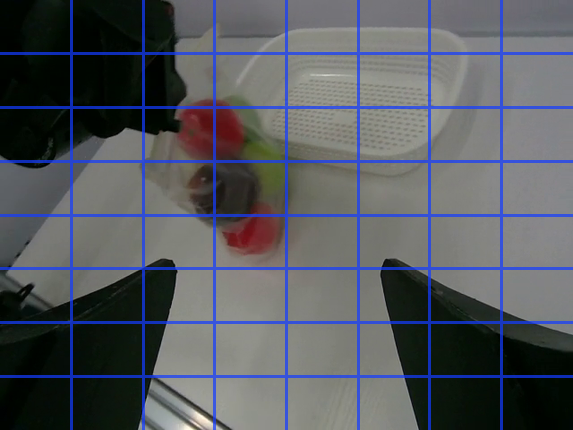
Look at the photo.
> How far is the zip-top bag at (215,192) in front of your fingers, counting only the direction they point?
0.185 meters.
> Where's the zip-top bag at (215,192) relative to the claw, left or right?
Left.
